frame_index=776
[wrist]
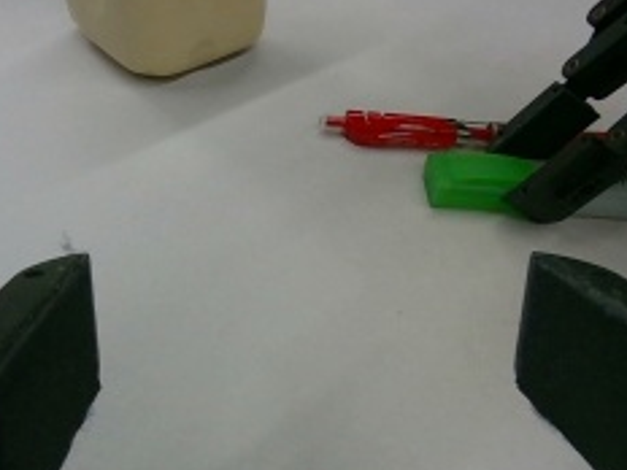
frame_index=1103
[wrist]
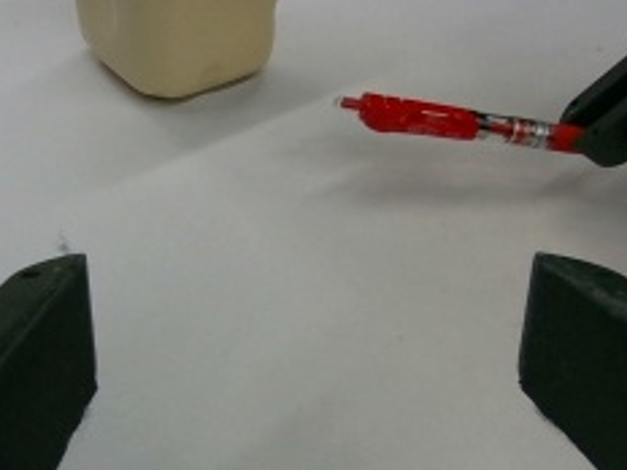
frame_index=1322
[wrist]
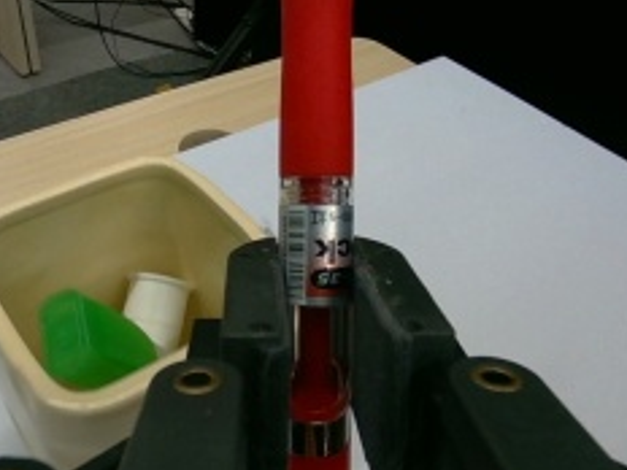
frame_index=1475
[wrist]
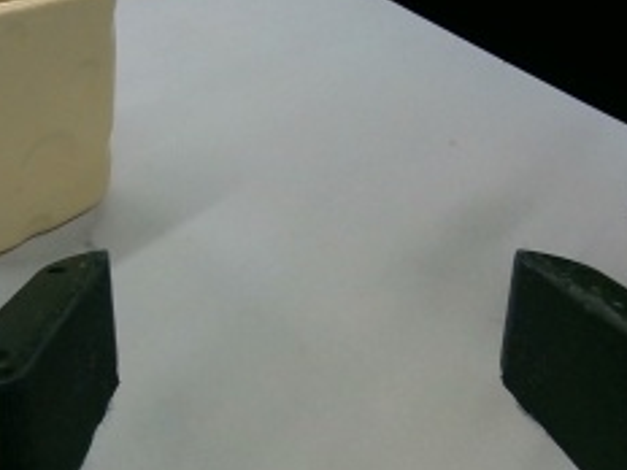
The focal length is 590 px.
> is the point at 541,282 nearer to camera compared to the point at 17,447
no
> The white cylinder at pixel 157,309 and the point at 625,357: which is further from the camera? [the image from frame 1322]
The point at 625,357, it's more distant.
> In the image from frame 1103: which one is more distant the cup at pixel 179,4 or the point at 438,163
Farther: the point at 438,163
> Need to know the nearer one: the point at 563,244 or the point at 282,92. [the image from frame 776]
The point at 563,244, I think.
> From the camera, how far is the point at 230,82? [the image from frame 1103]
Its depth is about 31.3 cm.
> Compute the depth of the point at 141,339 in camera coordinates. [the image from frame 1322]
About 16.7 cm from the camera.
